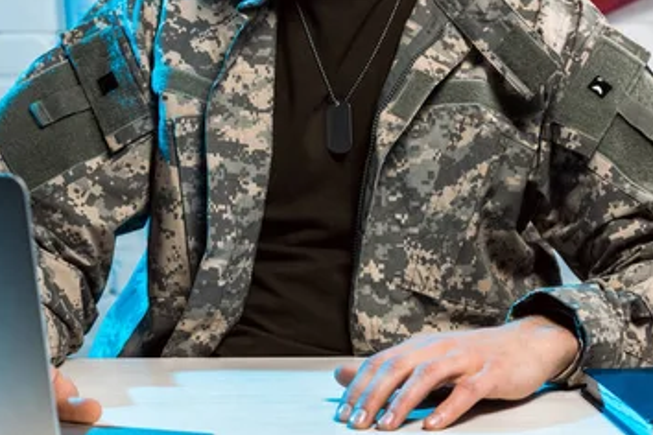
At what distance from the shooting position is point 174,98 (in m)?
1.35

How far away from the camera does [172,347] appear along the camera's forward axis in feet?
4.53

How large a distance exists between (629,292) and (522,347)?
0.61 feet

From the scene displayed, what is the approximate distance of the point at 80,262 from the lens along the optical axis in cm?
134

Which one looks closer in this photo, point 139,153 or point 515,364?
point 515,364

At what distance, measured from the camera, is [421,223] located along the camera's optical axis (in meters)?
1.34

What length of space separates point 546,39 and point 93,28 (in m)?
0.49

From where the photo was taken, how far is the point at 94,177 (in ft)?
4.41

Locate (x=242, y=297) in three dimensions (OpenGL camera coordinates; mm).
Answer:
(-90, -86, -1369)

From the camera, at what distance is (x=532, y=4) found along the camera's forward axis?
1385 mm

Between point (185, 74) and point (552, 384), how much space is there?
21.6 inches

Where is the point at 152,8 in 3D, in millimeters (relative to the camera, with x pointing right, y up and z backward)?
(-193, 231, -1418)

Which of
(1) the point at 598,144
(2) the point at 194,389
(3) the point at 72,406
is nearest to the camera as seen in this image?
(3) the point at 72,406

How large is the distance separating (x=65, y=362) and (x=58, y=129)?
29cm

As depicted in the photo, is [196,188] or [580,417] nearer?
[580,417]

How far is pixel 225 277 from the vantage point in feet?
4.43

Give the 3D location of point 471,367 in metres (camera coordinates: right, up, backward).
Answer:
(0.10, -0.11, -0.91)

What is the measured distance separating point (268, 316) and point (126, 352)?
18 centimetres

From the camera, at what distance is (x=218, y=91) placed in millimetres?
1363

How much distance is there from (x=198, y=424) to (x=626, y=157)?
610 mm

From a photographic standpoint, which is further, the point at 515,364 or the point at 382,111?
the point at 382,111

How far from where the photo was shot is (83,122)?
53.3 inches

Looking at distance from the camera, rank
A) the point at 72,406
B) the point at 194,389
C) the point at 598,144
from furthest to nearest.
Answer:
1. the point at 598,144
2. the point at 194,389
3. the point at 72,406
